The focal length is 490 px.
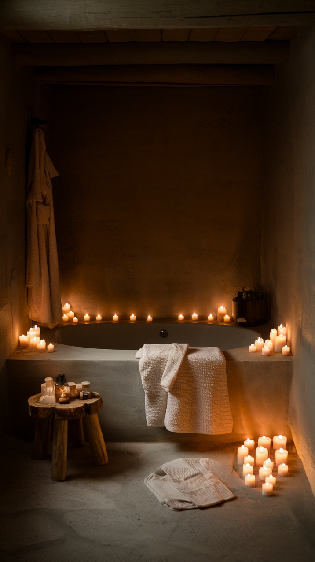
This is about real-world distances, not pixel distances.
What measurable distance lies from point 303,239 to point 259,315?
3.60ft

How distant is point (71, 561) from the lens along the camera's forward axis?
1.84 meters

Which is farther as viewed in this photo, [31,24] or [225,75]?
[225,75]

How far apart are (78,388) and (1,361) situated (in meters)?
0.51

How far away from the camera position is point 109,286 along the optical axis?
3.98 metres

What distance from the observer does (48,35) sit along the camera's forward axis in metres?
2.73

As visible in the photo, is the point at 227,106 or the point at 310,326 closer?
the point at 310,326

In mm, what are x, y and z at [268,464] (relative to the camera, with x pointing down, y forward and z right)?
(902, 2413, 545)

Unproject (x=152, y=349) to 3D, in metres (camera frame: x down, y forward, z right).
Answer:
(0.38, 2.76, -0.03)

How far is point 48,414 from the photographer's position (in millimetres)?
2370

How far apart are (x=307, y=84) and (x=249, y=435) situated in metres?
1.90

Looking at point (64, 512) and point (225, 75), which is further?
point (225, 75)

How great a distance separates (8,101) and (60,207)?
3.84ft

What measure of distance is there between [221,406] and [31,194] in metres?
1.78

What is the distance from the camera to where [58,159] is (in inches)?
153

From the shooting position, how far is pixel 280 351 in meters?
2.92

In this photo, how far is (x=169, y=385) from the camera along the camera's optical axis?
2.61m

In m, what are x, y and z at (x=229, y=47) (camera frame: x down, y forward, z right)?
(-1.34, 2.84, 0.41)

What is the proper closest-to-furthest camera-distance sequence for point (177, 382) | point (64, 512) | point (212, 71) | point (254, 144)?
point (64, 512), point (177, 382), point (212, 71), point (254, 144)

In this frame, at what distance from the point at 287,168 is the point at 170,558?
86.5 inches

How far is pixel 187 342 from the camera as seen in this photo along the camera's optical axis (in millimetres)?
3739

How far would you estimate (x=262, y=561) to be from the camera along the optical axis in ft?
6.04

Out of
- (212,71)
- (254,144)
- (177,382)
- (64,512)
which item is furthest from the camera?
(254,144)
